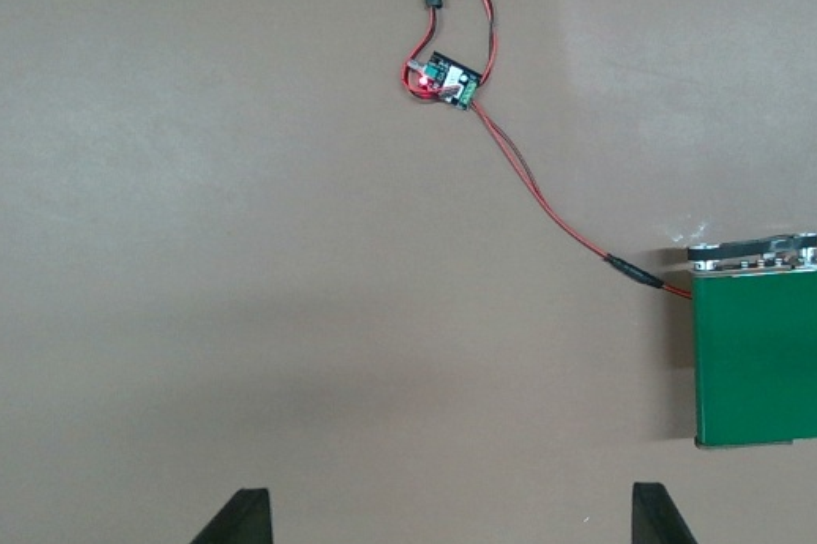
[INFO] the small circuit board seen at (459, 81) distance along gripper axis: 0.401 meters.
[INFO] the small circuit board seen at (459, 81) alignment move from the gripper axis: 0.021 meters to the left, 0.195 meters up.
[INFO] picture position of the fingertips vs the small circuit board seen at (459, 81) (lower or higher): Lower.
